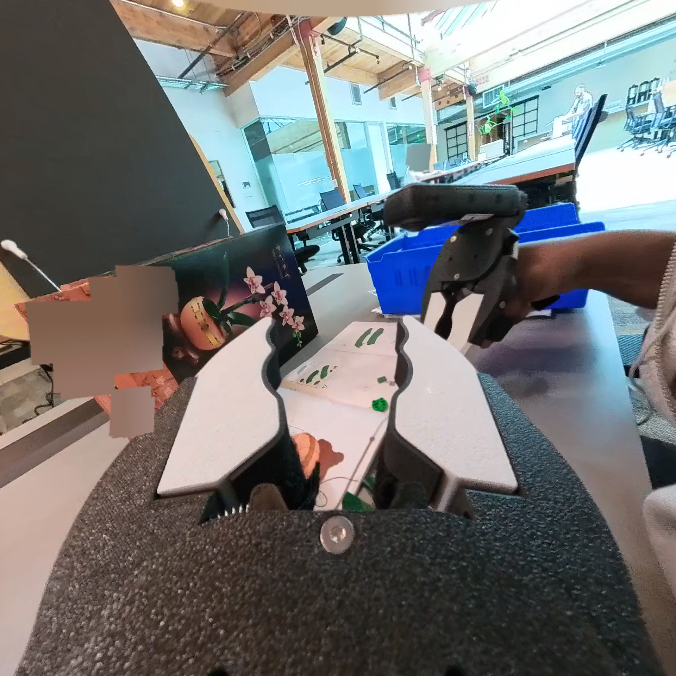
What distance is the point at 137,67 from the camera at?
16.2 inches
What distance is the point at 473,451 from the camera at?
2.6 inches
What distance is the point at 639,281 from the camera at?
9.3 inches
